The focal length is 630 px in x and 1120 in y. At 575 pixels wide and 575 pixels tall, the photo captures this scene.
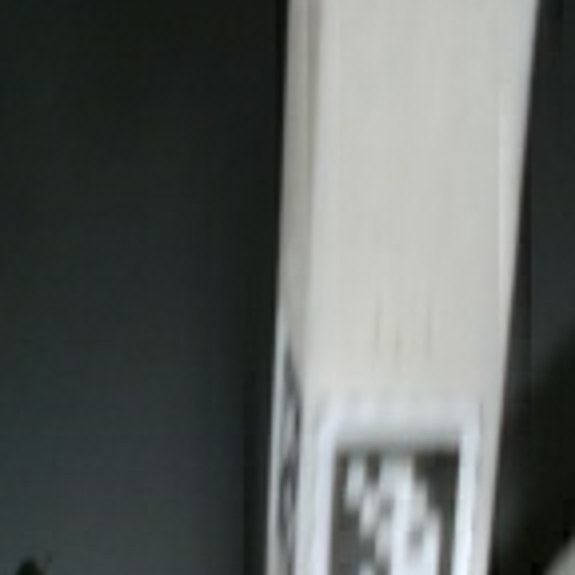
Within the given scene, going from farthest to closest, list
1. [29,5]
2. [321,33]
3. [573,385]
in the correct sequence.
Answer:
[573,385] > [29,5] > [321,33]

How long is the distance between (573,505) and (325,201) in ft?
0.26

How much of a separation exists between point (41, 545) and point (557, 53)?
4.32 inches

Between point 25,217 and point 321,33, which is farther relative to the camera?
point 25,217

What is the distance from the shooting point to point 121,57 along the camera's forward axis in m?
0.11

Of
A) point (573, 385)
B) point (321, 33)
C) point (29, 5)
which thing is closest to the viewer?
point (321, 33)

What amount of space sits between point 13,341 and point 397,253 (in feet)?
0.23

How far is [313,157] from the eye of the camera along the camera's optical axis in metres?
0.09

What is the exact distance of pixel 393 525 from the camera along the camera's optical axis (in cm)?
9.3

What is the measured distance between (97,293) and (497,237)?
0.224 ft

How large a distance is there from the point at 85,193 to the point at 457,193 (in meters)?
0.06

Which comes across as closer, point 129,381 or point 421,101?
point 421,101

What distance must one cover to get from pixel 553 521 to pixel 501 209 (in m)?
0.06

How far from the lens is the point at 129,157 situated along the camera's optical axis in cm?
11.1

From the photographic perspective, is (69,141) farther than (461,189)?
Yes

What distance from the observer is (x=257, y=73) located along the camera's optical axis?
112 millimetres

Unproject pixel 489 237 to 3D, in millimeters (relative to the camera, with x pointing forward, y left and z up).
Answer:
(89, -28, 4)

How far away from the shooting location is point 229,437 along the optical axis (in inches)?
4.74

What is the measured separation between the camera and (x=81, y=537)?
11.9cm

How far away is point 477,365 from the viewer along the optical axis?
0.09 meters

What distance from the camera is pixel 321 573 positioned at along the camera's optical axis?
9.3cm

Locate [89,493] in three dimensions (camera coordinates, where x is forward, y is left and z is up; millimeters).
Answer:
(118, 37, -22)

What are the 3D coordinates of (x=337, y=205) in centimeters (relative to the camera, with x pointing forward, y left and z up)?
(8.5, -0.7, 0.6)
